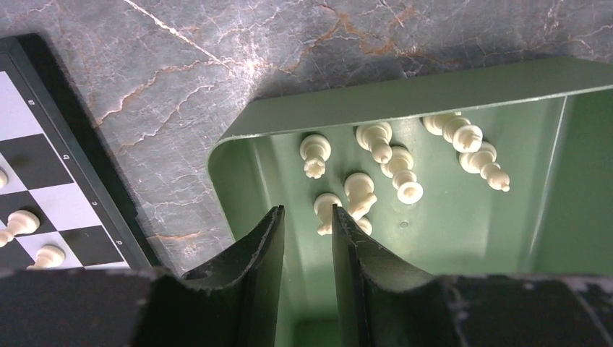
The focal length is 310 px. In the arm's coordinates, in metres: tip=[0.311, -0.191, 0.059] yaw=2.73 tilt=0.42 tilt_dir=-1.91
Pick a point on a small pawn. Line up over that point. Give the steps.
Small pawn: pixel (316, 150)
Going straight down, the gripper lands at: (310, 170)
Error right in the picture ≈ 0.003 m
Error up in the picture ≈ 0.018 m
Picture right, in the arm's axes = (cos(yaw), sin(yaw)) = (cos(2.73), sin(2.73)) = (-0.916, 0.400)
Picture up, in the arm's axes = (-sin(yaw), cos(yaw)) = (-0.400, -0.916)
Move = error right * picture right + error up * picture up = 0.003 * (-0.916, 0.400) + 0.018 * (-0.400, -0.916) = (-0.010, -0.015) m
Target = tip + move = (0.311, -0.191) + (-0.010, -0.015) = (0.301, -0.206) m
Length of the move = sqrt((-0.010)^2 + (-0.015)^2) = 0.018 m
Lined up to begin with (within 0.02 m)? 0.018 < 0.02, so yes
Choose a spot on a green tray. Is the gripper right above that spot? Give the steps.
Green tray: pixel (476, 229)
Going straight down, the gripper lands at: (310, 170)
Error right in the picture ≈ 0.112 m
Error up in the picture ≈ -0.044 m
Picture right, in the arm's axes = (cos(yaw), sin(yaw)) = (cos(2.73), sin(2.73)) = (-0.916, 0.400)
Picture up, in the arm's axes = (-sin(yaw), cos(yaw)) = (-0.400, -0.916)
Move = error right * picture right + error up * picture up = 0.112 * (-0.916, 0.400) + (-0.044) * (-0.400, -0.916) = (-0.085, 0.085) m
Target = tip + move = (0.311, -0.191) + (-0.085, 0.085) = (0.226, -0.106) m
Length of the move = sqrt((-0.085)^2 + 0.085^2) = 0.120 m
Lined up (within 0.02 m)? 0.120 >= 0.02, so no
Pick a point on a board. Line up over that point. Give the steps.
Board: pixel (54, 188)
Going straight down, the gripper lands at: (310, 170)
Error right in the picture ≈ -0.153 m
Error up in the picture ≈ -0.007 m
Picture right, in the arm's axes = (cos(yaw), sin(yaw)) = (cos(2.73), sin(2.73)) = (-0.916, 0.400)
Picture up, in the arm's axes = (-sin(yaw), cos(yaw)) = (-0.400, -0.916)
Move = error right * picture right + error up * picture up = -0.153 * (-0.916, 0.400) + (-0.007) * (-0.400, -0.916) = (0.143, -0.055) m
Target = tip + move = (0.311, -0.191) + (0.143, -0.055) = (0.454, -0.246) m
Length of the move = sqrt(0.143^2 + (-0.055)^2) = 0.153 m
Lined up to begin with (within 0.02 m)? 0.153 >= 0.02, so no
